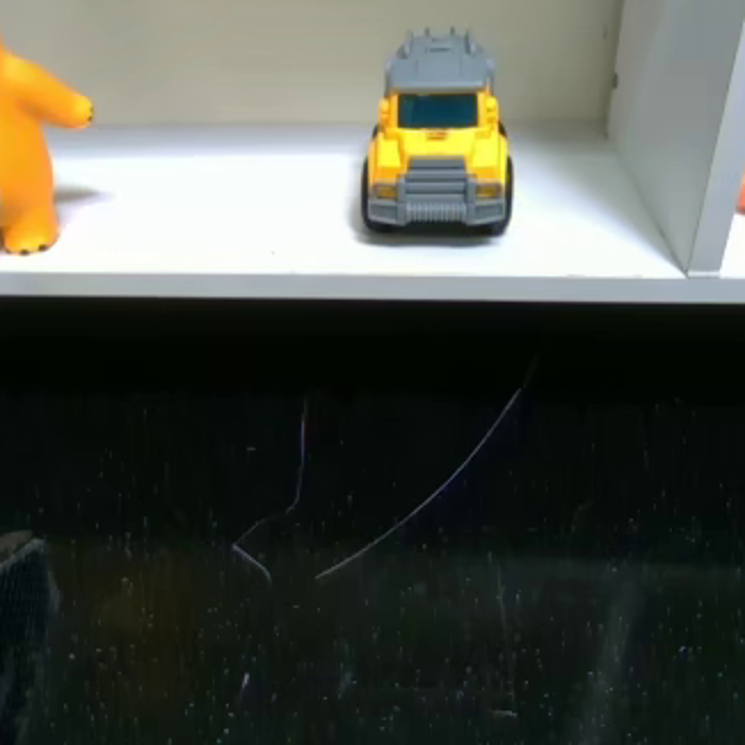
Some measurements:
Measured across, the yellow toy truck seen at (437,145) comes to 54 millimeters.
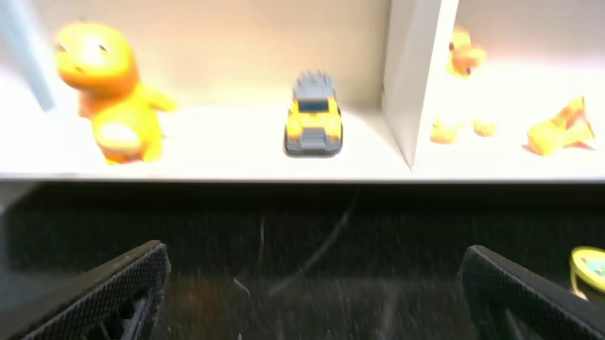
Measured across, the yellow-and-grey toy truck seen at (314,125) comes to 56 millimeters.
